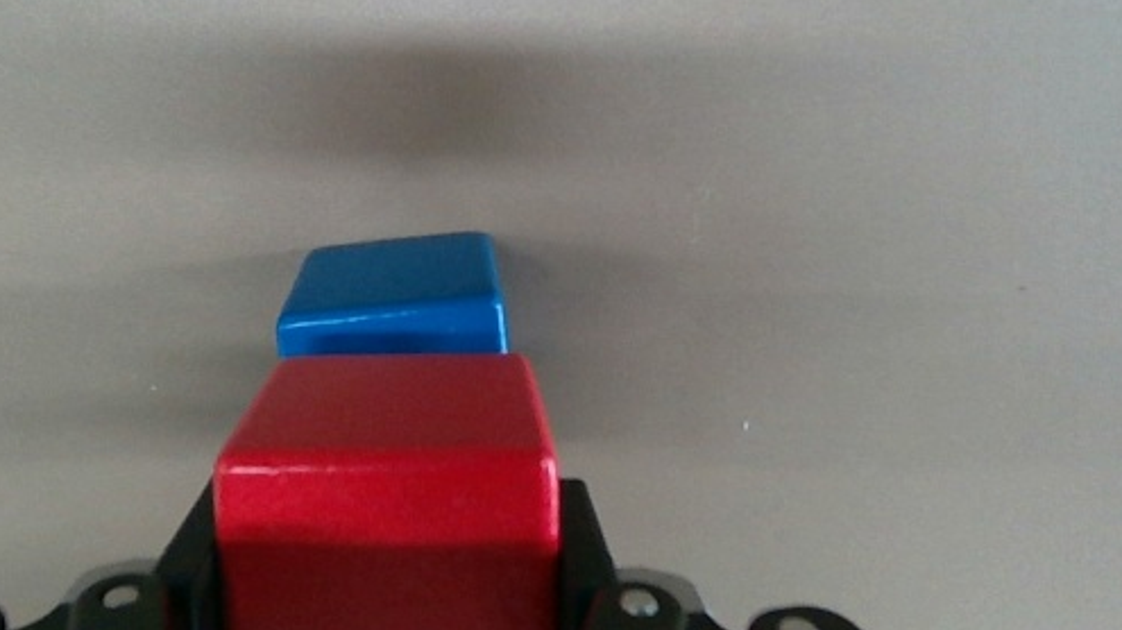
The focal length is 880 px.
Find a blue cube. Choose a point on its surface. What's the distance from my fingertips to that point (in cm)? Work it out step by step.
Where the fingertips would meet: pixel (405, 522), depth ≈ 16.4 cm
Blue cube: pixel (395, 298), depth ≈ 19.3 cm
Forward = object depth - fingertip depth = 19.3 - 16.4 = 2.9 cm
Right of the fingertips ≈ -0.4 cm
Down from the fingertips ≈ -3.9 cm
Straight-line distance = sqrt(forward^2 + right^2 + down^2) = sqrt(2.9^2 + (-0.4)^2 + (-3.9)^2) = 4.9 cm
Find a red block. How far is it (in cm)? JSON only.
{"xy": [386, 529], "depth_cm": 12.8}
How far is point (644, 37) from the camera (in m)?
0.22
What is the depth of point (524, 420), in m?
0.14
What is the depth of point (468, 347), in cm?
18.8
